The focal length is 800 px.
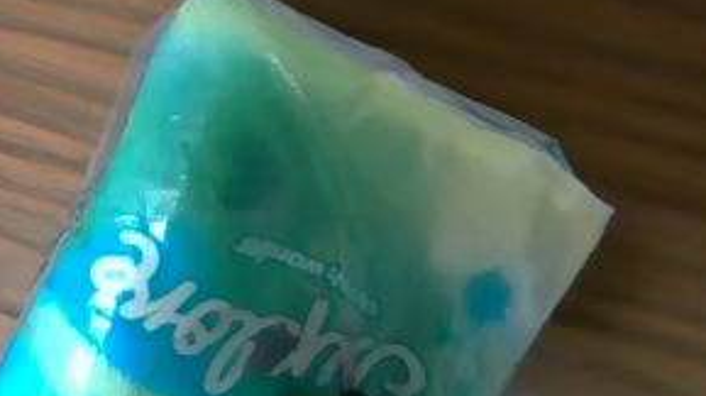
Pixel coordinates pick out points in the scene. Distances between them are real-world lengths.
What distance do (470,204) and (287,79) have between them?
24mm

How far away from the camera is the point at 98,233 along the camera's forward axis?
84mm

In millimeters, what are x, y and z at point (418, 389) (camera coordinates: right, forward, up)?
(7, 90, -21)

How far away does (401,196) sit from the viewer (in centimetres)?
8.4

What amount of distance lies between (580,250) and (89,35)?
0.238 feet

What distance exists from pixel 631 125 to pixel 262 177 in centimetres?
5.3

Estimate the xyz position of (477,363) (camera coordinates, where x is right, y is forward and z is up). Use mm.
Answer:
(14, 91, -18)

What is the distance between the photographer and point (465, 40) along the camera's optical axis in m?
0.107

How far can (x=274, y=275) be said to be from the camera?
8.4 cm

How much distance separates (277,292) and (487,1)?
0.163 ft

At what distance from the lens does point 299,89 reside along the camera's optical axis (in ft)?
0.262

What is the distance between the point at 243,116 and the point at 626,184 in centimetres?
5.6

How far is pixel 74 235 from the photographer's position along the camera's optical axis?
86mm

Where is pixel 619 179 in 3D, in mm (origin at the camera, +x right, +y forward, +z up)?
(35, 108, 3)

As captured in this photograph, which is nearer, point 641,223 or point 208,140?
point 208,140

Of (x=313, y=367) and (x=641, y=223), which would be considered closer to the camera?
(x=313, y=367)

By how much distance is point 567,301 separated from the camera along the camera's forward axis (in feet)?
0.362

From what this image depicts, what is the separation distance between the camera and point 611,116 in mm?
107

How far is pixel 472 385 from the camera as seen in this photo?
0.300ft
